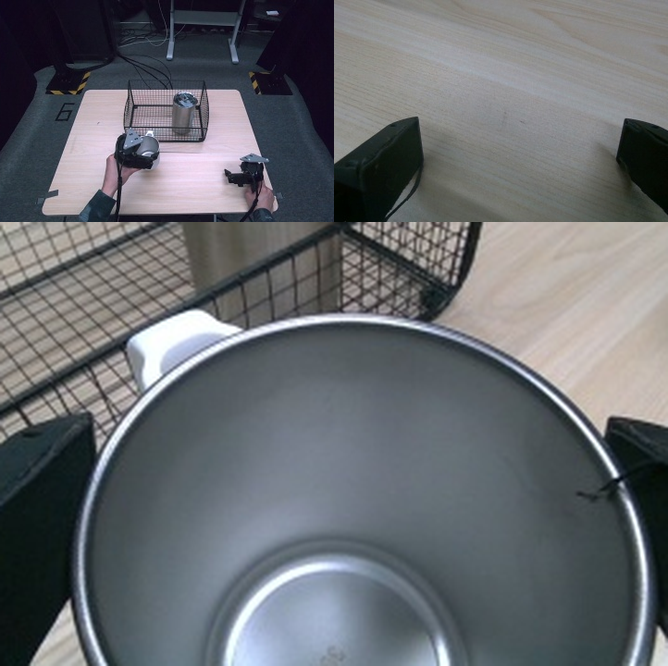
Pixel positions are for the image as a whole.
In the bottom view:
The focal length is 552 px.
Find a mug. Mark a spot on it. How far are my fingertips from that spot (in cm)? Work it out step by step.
Where the fingertips would meet: pixel (349, 444), depth ≈ 11.2 cm
Mug: pixel (359, 527), depth ≈ 12.1 cm
Ahead = object depth − fingertip depth = 12.1 − 11.2 = 0.9 cm
Right of the fingertips ≈ 0.3 cm
Down from the fingertips ≈ 1.9 cm
Straight-line distance = √(ahead² + right² + down²) = √(0.9² + 0.3² + 1.9²) = 2.1 cm
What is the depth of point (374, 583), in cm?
11.9
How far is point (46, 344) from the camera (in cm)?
33.5
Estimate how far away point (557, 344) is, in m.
0.321
